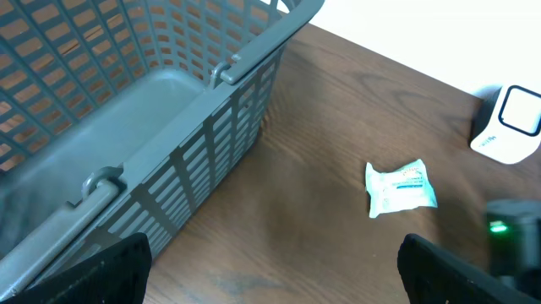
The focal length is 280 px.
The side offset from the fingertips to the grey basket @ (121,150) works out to 23.5 cm to the left.
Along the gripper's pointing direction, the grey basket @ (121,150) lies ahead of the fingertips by 31.0 cm.
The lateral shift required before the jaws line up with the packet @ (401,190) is 20.2 cm to the right.
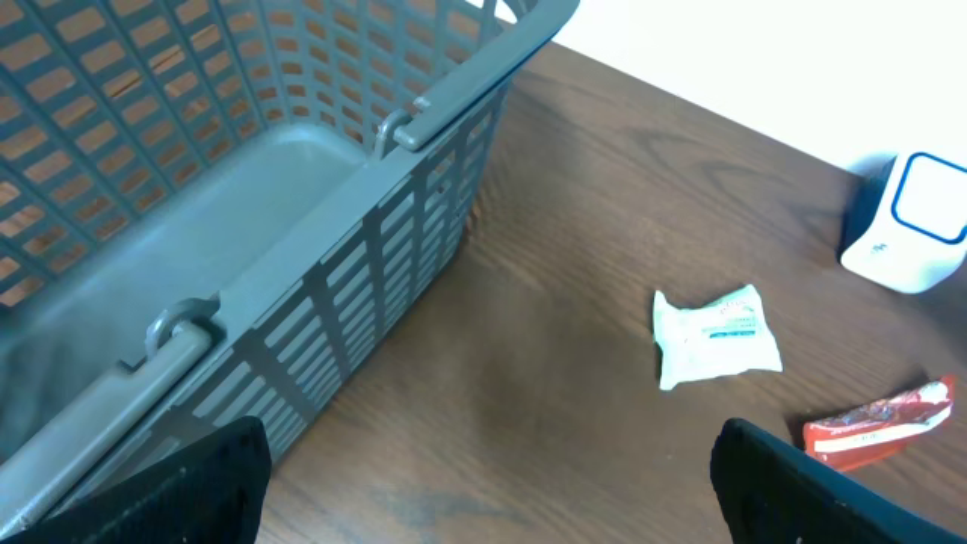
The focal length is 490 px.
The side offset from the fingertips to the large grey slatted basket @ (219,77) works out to 23.1 cm to the left.
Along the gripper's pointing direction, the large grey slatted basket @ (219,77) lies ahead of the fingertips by 37.6 cm.
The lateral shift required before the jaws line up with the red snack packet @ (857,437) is 30.5 cm to the right.
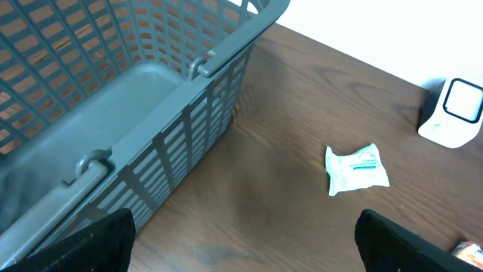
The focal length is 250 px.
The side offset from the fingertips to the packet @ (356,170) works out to 20.1 cm to the right.
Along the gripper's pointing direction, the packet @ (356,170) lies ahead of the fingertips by 29.2 cm.
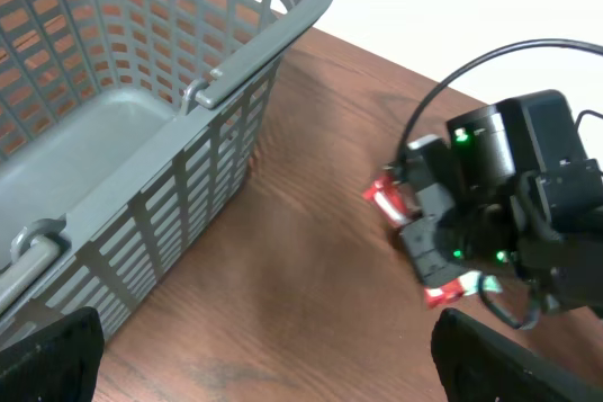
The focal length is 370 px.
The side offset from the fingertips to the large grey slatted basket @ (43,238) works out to 8.5 cm to the left.
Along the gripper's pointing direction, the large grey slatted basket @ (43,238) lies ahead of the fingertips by 4.8 cm.
